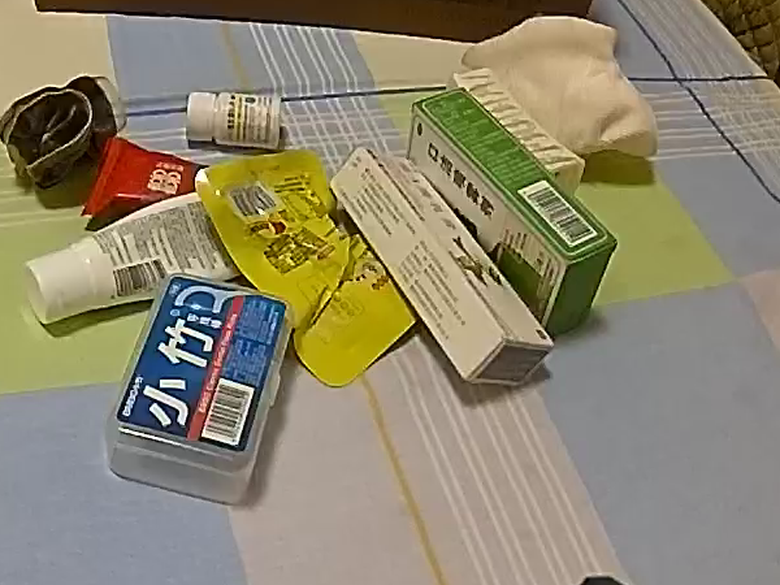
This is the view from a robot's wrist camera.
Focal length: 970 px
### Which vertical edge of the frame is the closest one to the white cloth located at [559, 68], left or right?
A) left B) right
B)

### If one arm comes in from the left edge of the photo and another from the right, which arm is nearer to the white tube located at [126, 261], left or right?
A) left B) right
A)

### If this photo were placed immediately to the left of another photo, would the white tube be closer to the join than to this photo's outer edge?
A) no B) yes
A)

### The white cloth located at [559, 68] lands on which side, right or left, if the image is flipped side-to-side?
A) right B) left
B)

